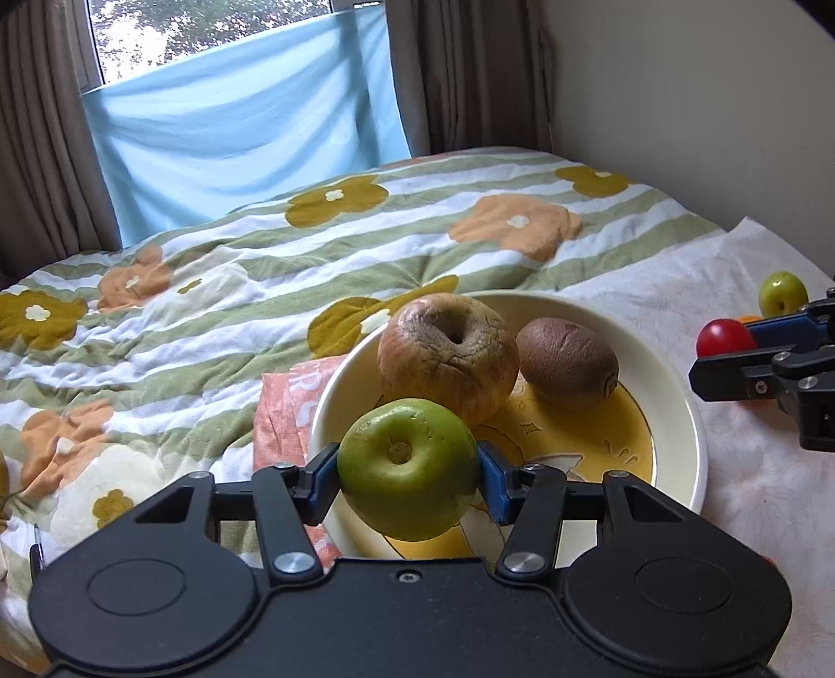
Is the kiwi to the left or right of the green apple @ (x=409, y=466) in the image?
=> Right
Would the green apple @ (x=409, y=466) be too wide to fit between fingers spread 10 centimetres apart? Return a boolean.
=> False
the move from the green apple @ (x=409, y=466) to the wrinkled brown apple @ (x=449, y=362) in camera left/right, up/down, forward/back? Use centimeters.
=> Right: 1.7 centimetres, up: 3.2 centimetres, forward: 5.2 centimetres
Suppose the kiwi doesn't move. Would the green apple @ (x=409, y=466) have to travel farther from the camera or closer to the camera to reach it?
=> Farther
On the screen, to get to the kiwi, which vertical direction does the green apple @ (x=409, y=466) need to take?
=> Up
